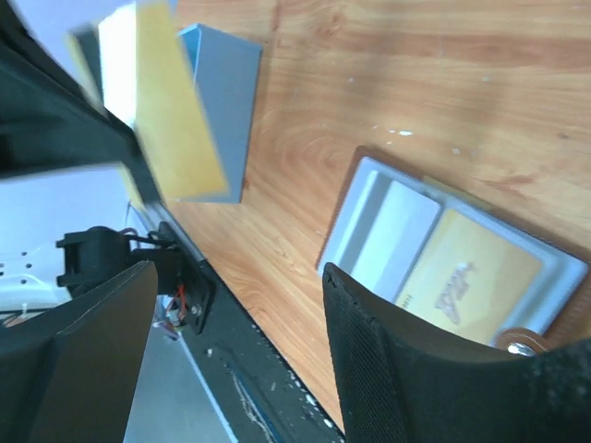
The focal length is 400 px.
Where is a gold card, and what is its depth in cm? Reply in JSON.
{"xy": [474, 274], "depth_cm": 20.0}
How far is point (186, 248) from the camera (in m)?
0.539
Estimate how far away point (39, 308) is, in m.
0.444
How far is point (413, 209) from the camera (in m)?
0.234
